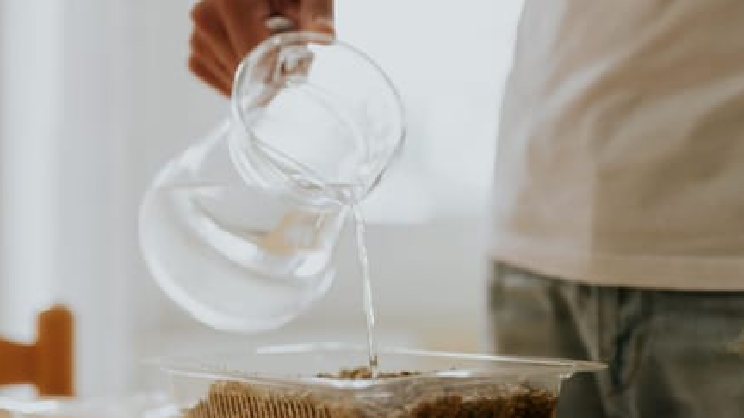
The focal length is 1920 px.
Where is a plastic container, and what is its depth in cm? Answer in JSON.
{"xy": [372, 417], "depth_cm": 79.1}
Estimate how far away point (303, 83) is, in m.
0.931
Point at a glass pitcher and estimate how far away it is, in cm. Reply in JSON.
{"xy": [271, 183], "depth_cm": 89.3}
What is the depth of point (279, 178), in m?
0.880
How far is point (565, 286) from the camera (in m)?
1.072
